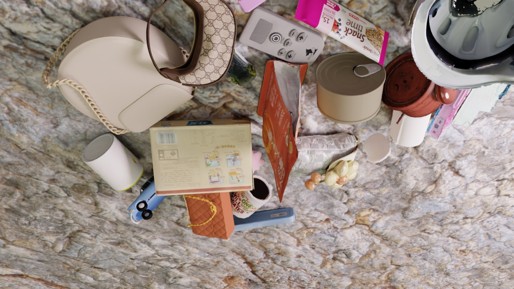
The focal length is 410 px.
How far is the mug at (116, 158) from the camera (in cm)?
89.3
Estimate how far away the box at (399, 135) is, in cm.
88.6
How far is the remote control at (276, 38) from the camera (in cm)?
75.0
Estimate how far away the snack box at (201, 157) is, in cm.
87.3
